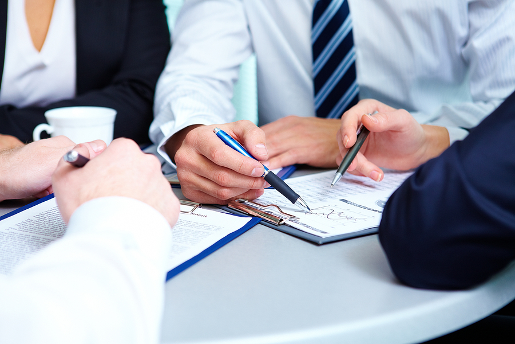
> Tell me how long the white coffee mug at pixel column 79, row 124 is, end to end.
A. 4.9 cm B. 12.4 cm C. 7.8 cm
B
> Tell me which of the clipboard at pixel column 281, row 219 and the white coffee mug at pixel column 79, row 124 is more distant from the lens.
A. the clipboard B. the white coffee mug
B
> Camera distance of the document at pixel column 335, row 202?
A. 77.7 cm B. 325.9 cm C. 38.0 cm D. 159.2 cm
A
